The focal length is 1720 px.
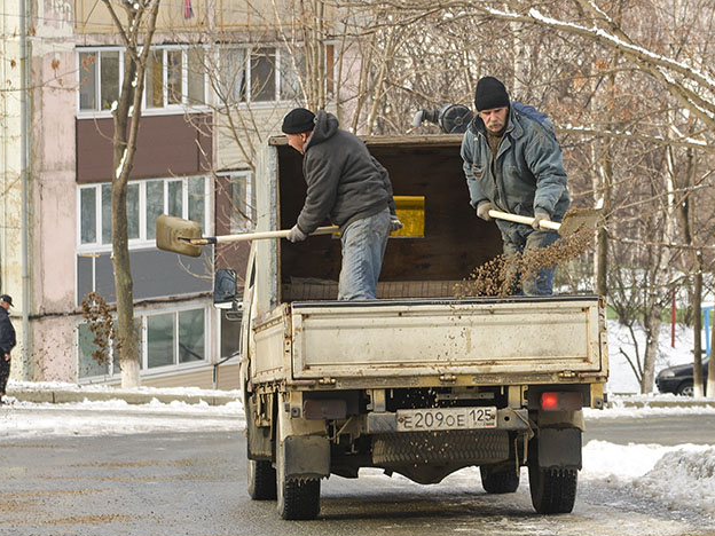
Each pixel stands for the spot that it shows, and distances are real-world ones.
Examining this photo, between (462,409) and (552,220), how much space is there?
1683 mm

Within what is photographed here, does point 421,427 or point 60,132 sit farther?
point 60,132

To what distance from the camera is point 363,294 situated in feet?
38.6

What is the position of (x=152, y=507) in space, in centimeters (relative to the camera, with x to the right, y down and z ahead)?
(-147, 172, 1245)

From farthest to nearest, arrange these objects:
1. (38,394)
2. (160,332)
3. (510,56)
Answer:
(160,332)
(510,56)
(38,394)

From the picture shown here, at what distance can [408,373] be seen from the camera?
10526 millimetres

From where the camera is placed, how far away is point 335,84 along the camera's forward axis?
117 feet

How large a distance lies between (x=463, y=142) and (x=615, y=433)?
16.5m

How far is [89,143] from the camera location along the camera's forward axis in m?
42.1

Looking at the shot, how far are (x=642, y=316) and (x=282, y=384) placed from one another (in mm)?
45410

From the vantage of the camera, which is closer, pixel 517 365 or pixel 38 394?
pixel 517 365

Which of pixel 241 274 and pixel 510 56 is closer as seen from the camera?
pixel 510 56

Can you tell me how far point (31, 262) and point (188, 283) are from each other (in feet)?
16.8

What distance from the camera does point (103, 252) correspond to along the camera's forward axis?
140 ft

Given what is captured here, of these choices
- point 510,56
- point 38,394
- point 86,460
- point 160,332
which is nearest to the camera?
point 86,460

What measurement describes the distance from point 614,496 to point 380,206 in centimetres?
297

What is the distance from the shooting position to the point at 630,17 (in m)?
39.5

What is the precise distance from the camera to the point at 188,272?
42562mm

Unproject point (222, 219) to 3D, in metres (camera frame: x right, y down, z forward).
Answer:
(-3.57, -1.29, 46.01)

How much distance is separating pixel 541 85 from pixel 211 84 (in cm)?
1083

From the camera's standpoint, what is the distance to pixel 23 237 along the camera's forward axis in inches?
1618

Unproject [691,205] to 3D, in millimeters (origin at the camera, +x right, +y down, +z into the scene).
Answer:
(8855, -1659, 45324)

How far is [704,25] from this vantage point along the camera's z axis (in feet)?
152
